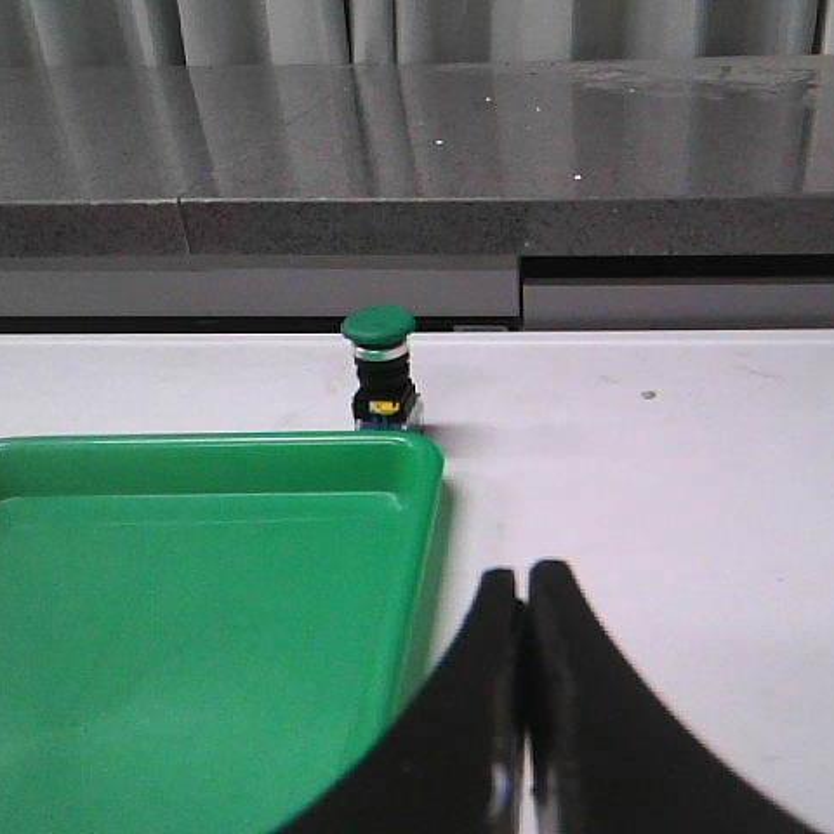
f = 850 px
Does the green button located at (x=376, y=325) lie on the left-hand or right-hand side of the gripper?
Left
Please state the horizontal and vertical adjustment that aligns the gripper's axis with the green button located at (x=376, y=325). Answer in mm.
78 mm left, 48 mm down
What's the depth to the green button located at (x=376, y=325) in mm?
437 mm
